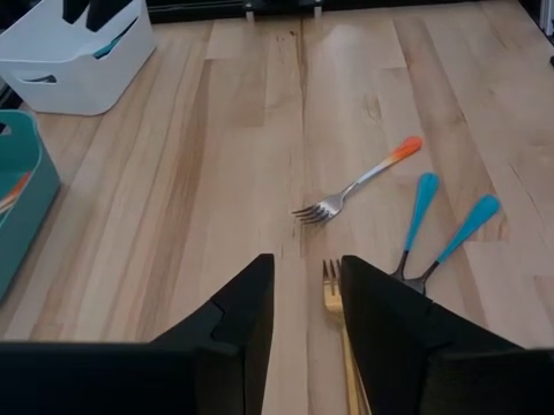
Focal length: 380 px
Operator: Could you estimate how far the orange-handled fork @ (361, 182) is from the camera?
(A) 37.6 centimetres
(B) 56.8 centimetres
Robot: (A)
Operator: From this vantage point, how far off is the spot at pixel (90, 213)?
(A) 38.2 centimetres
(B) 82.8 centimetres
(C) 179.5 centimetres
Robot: (A)
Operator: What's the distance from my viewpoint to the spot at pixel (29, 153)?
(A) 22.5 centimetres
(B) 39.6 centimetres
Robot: (B)
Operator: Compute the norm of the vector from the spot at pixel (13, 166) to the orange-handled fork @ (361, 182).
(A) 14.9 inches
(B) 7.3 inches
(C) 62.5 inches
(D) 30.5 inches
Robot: (A)
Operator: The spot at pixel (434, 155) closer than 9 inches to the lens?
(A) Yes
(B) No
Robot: (B)
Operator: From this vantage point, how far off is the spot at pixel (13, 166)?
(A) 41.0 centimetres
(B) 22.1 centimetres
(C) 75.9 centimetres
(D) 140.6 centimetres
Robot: (A)
